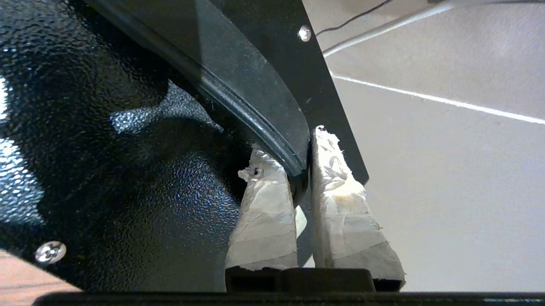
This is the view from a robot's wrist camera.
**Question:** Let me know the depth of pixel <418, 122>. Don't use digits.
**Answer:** forty-seven centimetres

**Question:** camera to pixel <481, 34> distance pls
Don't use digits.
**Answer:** twenty-nine centimetres

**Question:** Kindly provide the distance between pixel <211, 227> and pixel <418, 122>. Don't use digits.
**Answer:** forty-five centimetres

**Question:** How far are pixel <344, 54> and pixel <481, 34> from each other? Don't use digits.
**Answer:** nineteen centimetres

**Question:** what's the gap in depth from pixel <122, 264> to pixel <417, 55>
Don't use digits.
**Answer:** twenty-five centimetres

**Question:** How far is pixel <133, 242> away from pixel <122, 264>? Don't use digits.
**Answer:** one centimetre

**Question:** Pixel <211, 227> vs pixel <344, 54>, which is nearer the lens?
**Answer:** pixel <211, 227>

